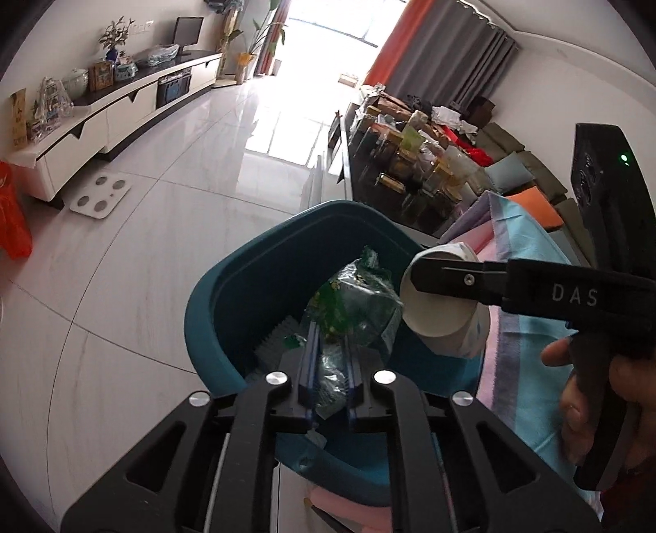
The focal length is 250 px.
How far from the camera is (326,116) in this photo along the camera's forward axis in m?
2.29

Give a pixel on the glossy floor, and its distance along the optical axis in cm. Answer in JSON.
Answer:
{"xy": [270, 135], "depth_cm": 165.7}

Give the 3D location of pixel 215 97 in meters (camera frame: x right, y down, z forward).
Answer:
(-1.086, -1.567, 1.797)

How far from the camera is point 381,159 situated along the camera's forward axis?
94.0 centimetres

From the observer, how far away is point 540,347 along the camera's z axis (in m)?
0.14

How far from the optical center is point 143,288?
700mm

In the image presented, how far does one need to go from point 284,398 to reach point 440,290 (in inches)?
3.34

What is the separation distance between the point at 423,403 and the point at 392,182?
87.8 cm

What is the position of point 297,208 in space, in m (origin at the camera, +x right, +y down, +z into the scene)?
(-0.173, -0.290, 1.276)

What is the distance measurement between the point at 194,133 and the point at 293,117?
3.266 ft

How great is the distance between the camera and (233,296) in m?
0.16

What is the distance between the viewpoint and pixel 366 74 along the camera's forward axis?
8.636 ft

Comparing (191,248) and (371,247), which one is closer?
(371,247)

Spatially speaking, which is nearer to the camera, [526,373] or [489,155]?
[526,373]

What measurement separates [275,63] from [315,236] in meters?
3.81

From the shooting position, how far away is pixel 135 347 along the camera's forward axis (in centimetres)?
57.8

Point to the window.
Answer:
[323, 37]

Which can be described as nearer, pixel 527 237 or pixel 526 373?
pixel 526 373

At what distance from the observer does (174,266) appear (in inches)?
31.67
